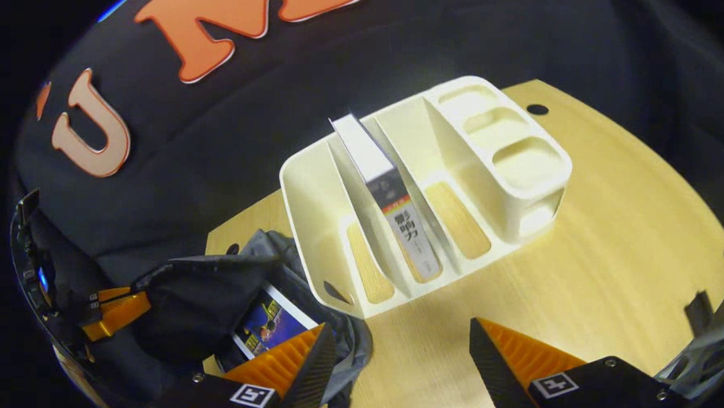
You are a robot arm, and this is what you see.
A string stretched from pixel column 373, row 375 to the tabletop seen at column 601, row 247 would measure 40 cm.
Between pixel column 355, row 286 and the tabletop seen at column 601, row 247, the lens is nearest to the tabletop seen at column 601, row 247.
Of pixel column 373, row 375 and pixel column 403, row 77, nearest the camera position is pixel column 373, row 375.
Seen from the camera, of pixel column 443, row 91 and pixel column 353, row 61 the further one is pixel column 353, row 61.
Pixel column 460, row 59 appears at a camera distance of 45 cm.
In camera coordinates, pixel column 576, row 64 has a depth of 41 cm.
